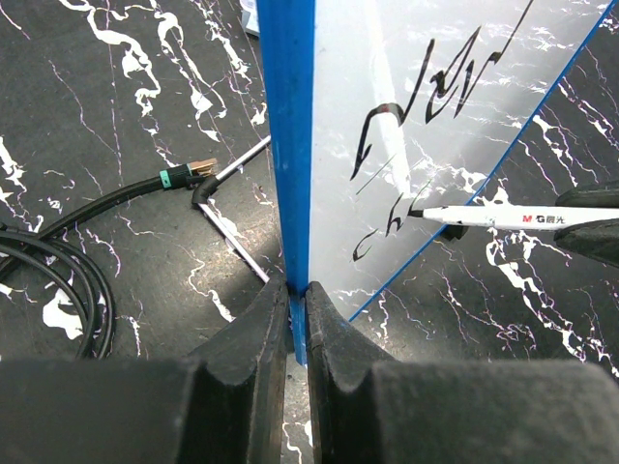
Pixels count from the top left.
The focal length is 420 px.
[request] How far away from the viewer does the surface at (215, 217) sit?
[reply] 0.315 meters
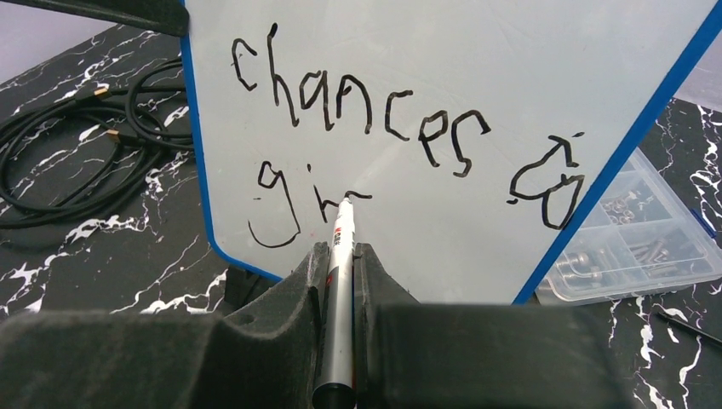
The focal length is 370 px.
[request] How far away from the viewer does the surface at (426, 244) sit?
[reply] 0.198 meters
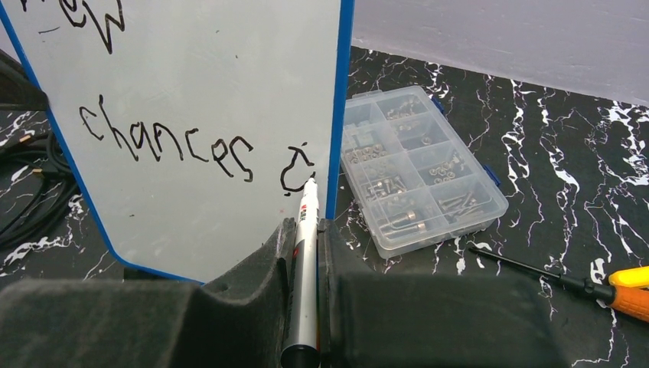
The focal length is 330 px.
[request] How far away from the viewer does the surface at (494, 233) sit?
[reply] 0.353 meters
